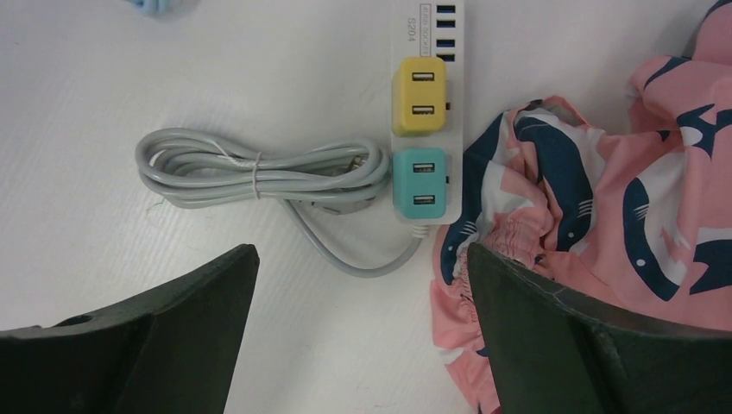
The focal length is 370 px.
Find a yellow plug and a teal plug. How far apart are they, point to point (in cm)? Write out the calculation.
Yellow plug: at (420, 84), depth ≈ 20.5 cm
Teal plug: at (420, 163), depth ≈ 21.2 cm
Difference across the image ≈ 4.3 cm
Depth difference = 21.2 − 20.5 = 0.7 cm
Distance = √(difference across the image² + depth difference²) = √(4.3² + 0.7²) = 4.4 cm
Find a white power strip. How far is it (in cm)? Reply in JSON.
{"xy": [428, 21], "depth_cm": 24.5}
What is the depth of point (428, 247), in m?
0.293
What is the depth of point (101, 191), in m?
0.281
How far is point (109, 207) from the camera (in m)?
0.282
